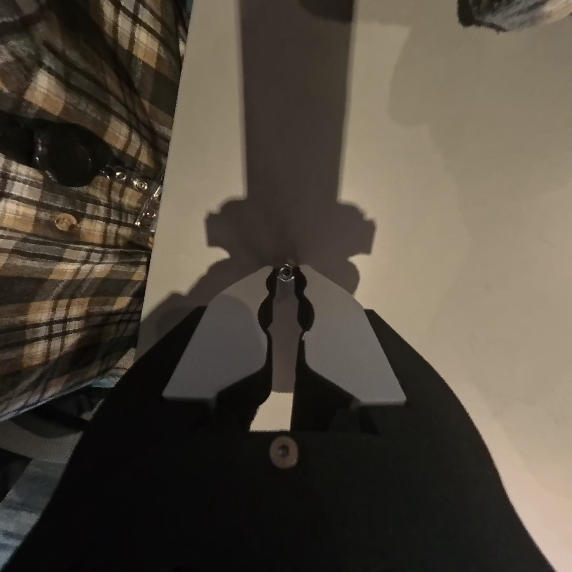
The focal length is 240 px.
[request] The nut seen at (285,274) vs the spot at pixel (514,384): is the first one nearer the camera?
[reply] Yep
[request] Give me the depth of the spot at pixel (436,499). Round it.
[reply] 0.04 meters
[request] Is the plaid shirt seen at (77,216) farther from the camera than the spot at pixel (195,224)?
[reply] Yep
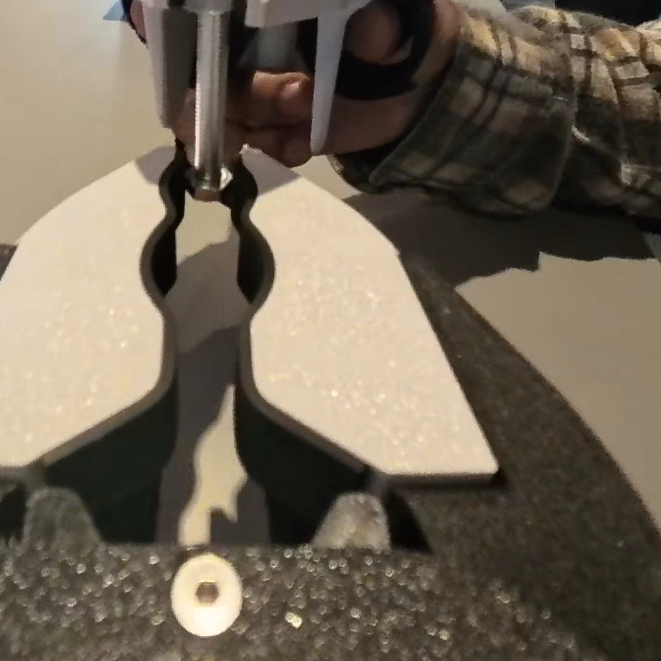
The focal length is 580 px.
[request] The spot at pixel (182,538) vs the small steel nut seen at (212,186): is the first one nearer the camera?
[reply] Nope
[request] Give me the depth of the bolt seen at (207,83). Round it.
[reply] 0.10 meters
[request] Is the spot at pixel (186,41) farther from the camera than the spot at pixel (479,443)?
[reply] Yep
